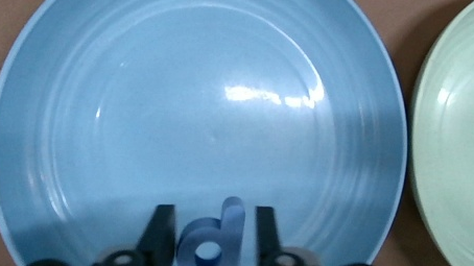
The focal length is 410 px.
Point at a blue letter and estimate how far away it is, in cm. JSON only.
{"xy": [219, 234], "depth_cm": 16.1}
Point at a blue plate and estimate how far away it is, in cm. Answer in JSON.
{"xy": [198, 70], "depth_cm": 20.7}
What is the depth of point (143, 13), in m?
0.20
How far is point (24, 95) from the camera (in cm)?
18.5
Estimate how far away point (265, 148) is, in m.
0.21
